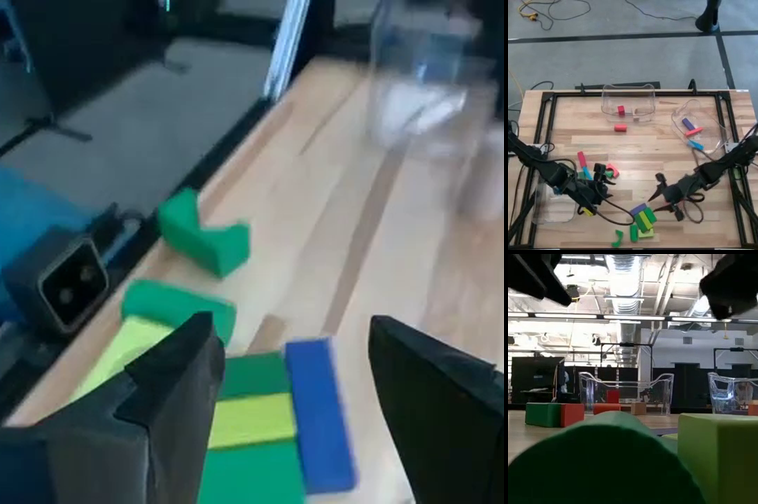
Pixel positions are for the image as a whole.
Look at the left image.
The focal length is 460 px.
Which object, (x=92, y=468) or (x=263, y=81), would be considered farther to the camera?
(x=263, y=81)

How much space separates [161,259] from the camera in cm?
31.6

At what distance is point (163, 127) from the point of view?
6.869ft

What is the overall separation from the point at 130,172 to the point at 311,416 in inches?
69.08

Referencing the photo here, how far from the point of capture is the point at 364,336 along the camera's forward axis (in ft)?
0.868

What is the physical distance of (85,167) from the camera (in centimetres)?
189.3

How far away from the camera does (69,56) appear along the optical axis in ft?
7.167

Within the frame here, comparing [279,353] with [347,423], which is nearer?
[347,423]

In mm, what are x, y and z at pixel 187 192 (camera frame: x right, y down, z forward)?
(-46, -42, 322)

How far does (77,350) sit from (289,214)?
0.175 meters

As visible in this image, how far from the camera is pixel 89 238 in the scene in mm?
262

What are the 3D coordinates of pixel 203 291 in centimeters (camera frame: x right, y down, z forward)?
(-3.1, 2.6, 29.4)

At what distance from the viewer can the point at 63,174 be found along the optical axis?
1.866m

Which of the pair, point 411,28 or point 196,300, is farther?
point 411,28

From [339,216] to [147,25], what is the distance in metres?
0.432

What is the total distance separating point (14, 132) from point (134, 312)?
2.227m

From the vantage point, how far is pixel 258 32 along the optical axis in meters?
0.572
